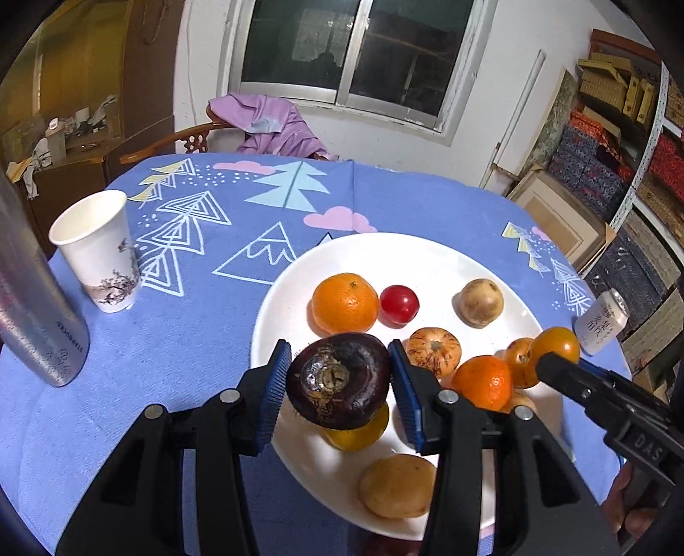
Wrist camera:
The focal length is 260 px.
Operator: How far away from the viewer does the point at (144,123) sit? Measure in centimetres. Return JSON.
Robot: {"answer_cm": 67.6}
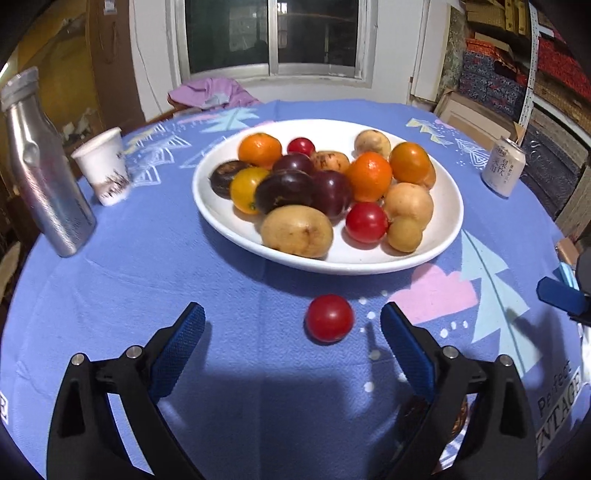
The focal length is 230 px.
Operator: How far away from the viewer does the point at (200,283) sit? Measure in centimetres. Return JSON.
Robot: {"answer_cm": 15.1}
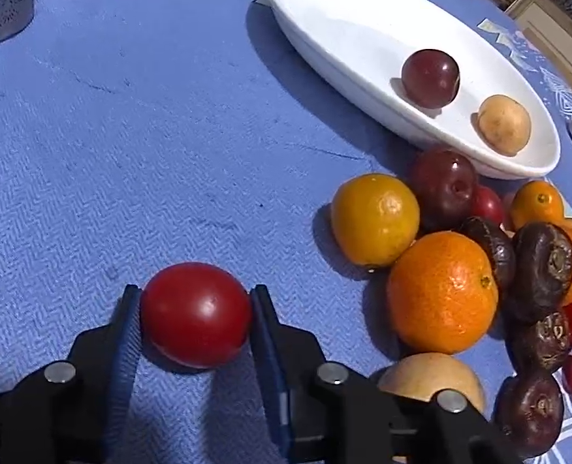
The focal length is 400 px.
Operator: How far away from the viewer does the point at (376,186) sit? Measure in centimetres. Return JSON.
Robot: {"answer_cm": 15.2}
